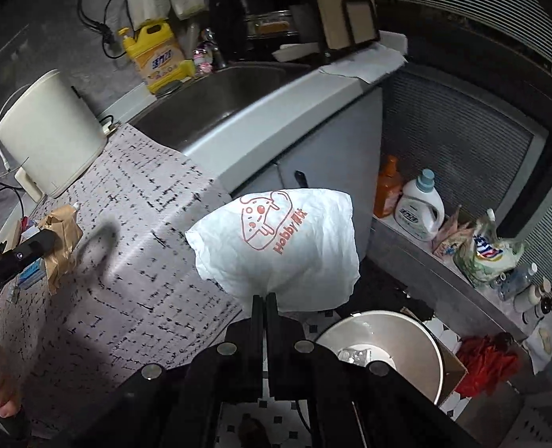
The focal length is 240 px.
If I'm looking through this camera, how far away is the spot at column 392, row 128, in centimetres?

64.9 cm.

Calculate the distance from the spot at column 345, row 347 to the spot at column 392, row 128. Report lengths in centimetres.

62.4 cm.

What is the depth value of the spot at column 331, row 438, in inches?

1.5 in.

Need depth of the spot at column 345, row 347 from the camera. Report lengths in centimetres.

42.1 cm.

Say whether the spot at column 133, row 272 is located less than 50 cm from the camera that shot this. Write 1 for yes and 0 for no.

1

